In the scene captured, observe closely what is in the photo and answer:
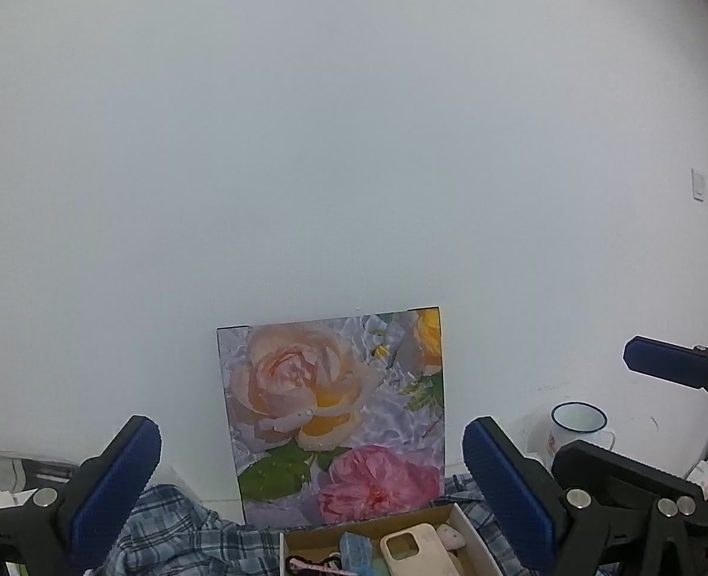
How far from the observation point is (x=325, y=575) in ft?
1.074

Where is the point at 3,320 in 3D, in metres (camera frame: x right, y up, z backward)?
(-0.555, -0.041, -0.382)

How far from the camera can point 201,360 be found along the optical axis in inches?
18.25

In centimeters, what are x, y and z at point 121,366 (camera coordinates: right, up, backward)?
(-33.0, -10.9, -43.9)

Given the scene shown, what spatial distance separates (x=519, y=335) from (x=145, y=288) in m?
0.579

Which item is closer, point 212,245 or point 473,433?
point 473,433

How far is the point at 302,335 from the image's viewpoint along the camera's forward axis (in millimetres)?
470

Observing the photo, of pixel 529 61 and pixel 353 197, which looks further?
pixel 529 61

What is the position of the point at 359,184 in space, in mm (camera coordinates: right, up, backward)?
(10, 140, -485)

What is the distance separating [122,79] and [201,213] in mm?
254

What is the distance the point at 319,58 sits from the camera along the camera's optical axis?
0.453 m

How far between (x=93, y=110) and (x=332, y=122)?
1.163 ft

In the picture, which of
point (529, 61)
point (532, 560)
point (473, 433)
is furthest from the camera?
point (529, 61)

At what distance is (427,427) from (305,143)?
423 millimetres

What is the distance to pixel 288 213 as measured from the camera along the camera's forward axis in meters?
0.470

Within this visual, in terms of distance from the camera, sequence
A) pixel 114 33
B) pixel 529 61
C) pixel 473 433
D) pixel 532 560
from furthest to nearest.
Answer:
pixel 529 61
pixel 114 33
pixel 473 433
pixel 532 560

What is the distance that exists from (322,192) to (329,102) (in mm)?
132

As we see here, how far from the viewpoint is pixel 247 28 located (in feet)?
1.394

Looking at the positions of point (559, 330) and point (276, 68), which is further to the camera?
point (559, 330)

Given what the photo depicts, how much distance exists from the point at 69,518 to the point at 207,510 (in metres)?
0.502

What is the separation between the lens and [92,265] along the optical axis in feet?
1.367

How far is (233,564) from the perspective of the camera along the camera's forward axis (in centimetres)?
34.2

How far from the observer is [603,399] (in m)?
0.648
